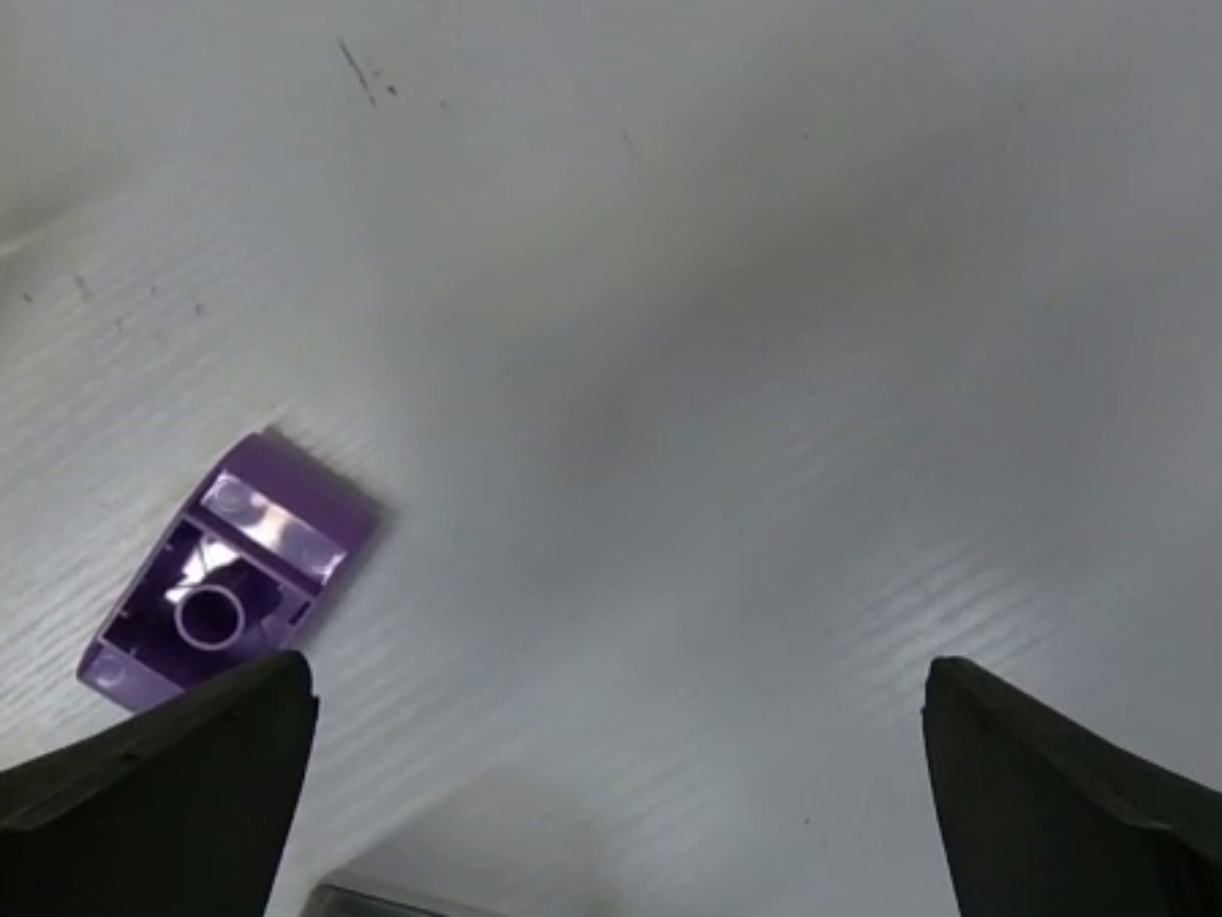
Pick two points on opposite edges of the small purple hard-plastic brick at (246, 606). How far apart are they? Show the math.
Physical size ≈ 3.3 cm
Edge pixels: (158, 540), (295, 643)
Size in the image = √((295 - 158)² + (643 - 540)²) = 171 px
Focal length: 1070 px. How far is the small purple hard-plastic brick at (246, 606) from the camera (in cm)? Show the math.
Distance from the camera = focal length × physical size / size in the image = 1070 × 3.3 / 171 = 20.6 cm
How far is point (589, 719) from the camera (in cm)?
24.0
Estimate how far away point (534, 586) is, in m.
0.233
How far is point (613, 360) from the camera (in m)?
0.225
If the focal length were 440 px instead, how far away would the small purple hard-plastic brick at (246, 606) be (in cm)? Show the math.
Distance from the camera = focal length × physical size / size in the image = 440 × 3.3 / 171 = 8.5 cm
